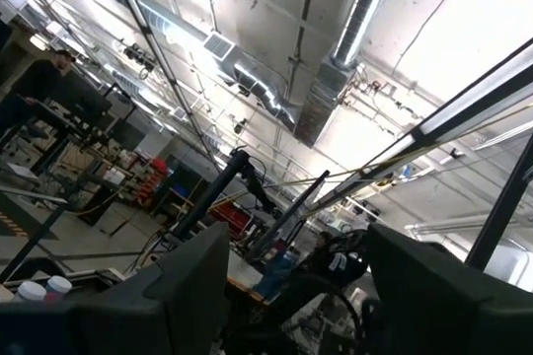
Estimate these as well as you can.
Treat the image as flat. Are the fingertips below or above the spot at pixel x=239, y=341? Above
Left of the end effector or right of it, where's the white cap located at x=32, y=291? Left
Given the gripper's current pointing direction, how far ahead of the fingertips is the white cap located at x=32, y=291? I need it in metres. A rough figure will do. About 0.18 m
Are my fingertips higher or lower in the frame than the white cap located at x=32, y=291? Higher
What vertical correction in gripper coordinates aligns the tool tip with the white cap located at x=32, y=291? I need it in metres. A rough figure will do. Down 0.17 m
